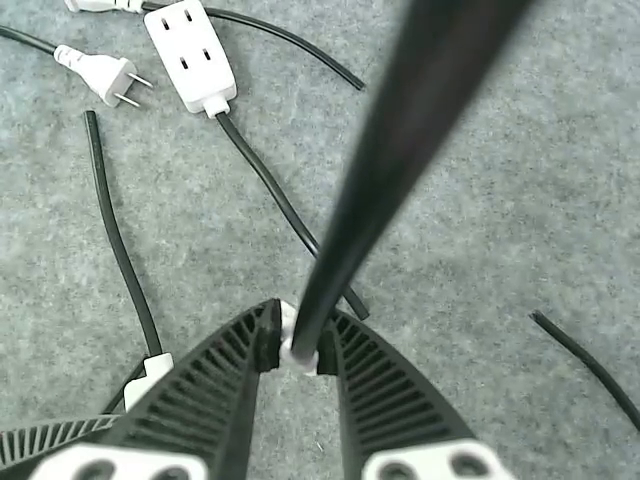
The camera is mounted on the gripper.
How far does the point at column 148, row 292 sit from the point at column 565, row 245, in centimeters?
Roughly 21 centimeters.
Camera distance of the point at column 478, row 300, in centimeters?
Somewhere near 22 centimeters.
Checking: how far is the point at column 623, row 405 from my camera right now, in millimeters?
Depth: 213 millimeters.
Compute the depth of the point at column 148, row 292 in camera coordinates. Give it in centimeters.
Maybe 22 centimeters.
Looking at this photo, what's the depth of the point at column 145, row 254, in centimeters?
I'd say 22 centimeters.
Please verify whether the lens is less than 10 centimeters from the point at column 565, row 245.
Nope.
